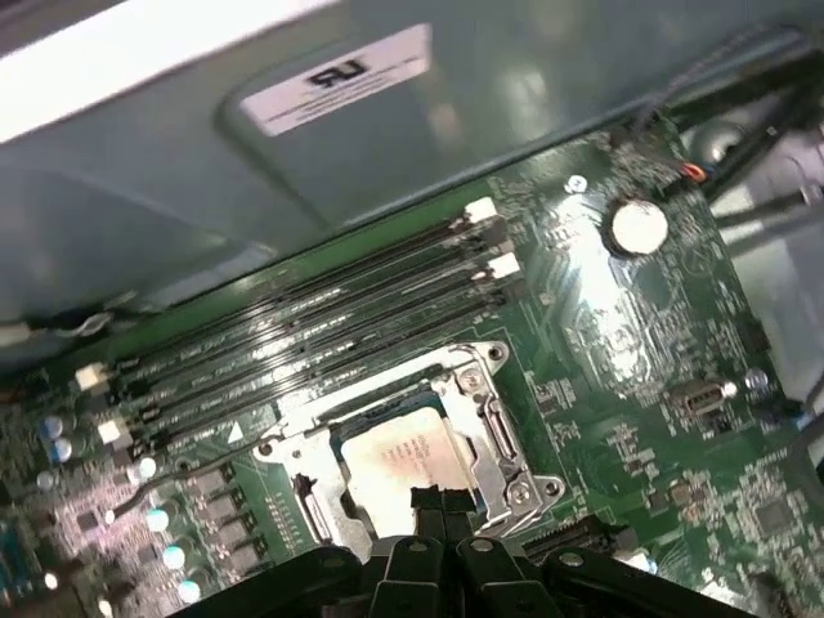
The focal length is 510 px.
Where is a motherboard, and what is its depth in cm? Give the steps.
Position in the image: (538, 340)
Opposite edges: (26, 374), (774, 374)
Size in the image = 774 - 26 = 748 px
Actual size ≈ 29.2 cm
Distance from the camera = focal length · actual size / size in the image = 510 · 29.2 / 748 = 19.9 cm
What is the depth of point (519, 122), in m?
0.15
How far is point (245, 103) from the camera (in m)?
0.08
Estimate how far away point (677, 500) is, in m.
0.20
